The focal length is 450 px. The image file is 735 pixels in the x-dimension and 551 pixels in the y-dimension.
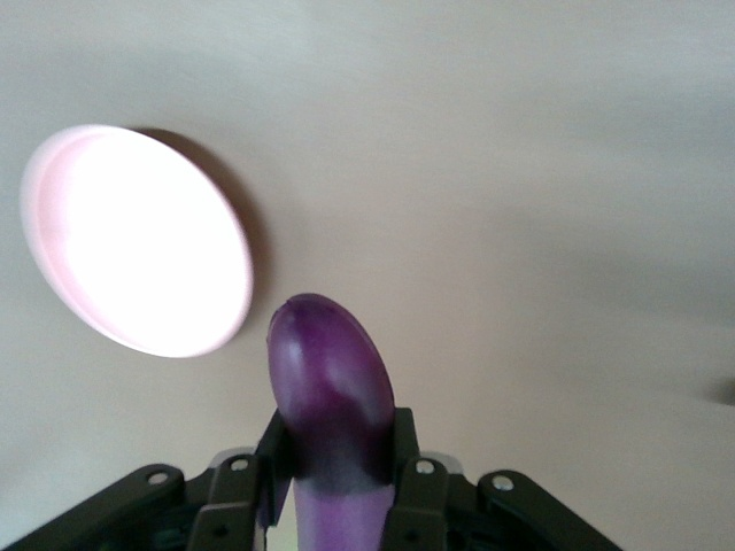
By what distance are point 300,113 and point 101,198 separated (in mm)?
186

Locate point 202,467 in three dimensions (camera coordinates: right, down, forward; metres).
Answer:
(-0.188, 0.209, 0.494)

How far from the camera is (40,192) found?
0.357 meters

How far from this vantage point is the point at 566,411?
365 millimetres

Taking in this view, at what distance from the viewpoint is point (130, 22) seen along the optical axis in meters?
0.309

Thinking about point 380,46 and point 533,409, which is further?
point 533,409

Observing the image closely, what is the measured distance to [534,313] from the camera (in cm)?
33.6

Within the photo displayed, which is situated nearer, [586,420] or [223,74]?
[223,74]

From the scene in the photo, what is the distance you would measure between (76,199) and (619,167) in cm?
41.2

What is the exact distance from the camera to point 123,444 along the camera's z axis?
0.507m

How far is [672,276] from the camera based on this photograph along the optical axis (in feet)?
0.995

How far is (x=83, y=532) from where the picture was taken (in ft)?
0.300

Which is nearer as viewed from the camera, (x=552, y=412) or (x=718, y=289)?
(x=718, y=289)

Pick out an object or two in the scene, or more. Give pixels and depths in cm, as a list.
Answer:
- eggplant (331, 401): 12.3 cm
- pink plate (133, 242): 37.5 cm

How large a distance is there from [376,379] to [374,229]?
0.706 feet

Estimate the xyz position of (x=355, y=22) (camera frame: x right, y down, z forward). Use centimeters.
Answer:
(-1.0, -16.4, 28.0)

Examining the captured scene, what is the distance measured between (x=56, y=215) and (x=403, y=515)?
0.403 metres

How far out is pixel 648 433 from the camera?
357mm
